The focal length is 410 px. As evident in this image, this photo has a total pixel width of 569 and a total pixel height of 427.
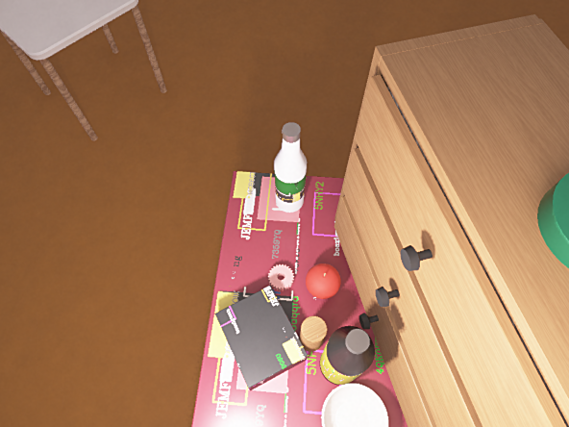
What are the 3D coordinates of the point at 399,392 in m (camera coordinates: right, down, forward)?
(0.185, 0.289, 0.662)

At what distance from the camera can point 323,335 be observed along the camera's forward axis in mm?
658

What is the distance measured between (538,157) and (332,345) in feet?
1.152

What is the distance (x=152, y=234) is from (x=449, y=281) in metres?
1.310

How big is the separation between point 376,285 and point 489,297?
297 millimetres

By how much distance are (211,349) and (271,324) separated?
0.124 meters

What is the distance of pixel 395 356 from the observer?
637 mm

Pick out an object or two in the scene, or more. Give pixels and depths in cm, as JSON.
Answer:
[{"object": "box", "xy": [260, 338], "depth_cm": 69.3}, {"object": "gear", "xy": [281, 283], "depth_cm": 77.7}, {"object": "cylinder", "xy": [312, 333], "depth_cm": 65.9}]

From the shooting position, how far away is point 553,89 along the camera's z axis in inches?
17.58

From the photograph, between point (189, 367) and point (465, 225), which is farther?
point (189, 367)

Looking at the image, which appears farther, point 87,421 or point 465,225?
point 87,421

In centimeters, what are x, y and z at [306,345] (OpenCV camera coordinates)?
(3.7, 22.6, 69.8)

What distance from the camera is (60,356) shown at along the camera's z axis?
1331 mm

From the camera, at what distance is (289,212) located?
86.5cm

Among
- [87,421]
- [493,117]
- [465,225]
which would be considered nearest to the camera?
[465,225]

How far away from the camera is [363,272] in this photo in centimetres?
70.0

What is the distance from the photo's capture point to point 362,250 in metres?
0.678

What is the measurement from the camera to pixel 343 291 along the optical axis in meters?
0.784
